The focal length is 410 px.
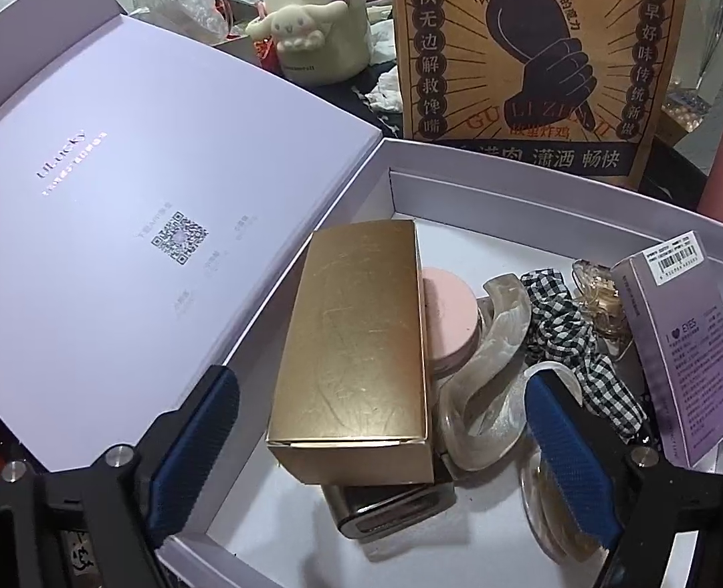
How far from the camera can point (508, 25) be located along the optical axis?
0.492ft

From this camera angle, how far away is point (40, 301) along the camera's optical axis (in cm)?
13.3

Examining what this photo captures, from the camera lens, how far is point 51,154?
0.512 ft

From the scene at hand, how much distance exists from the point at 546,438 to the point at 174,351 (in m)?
0.128

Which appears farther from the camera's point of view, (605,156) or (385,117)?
(385,117)

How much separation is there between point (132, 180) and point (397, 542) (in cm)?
19.5

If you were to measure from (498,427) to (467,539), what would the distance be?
0.180 feet

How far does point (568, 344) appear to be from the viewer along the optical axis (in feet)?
0.494

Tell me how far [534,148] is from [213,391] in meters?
0.197

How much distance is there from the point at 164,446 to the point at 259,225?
111 millimetres

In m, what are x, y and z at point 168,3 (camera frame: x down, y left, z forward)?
(-0.231, 0.162, 0.245)

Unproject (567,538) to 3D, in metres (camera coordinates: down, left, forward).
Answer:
(0.088, -0.070, 0.113)

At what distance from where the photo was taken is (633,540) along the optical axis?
0.047 metres

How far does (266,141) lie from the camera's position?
0.186m

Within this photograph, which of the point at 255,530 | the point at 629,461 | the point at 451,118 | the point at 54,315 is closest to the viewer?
the point at 629,461

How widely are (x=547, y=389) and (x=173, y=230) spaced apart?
15.0cm

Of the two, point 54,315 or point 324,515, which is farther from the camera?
point 324,515

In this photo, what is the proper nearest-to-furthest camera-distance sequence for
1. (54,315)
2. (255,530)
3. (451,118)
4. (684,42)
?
(54,315) → (255,530) → (451,118) → (684,42)

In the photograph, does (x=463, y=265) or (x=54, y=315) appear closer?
(x=54, y=315)

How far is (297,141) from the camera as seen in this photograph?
190 mm

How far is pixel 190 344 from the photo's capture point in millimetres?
145

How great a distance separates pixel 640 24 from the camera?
131 millimetres

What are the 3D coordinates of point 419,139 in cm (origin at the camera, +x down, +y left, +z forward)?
(-8.2, -3.1, 20.6)
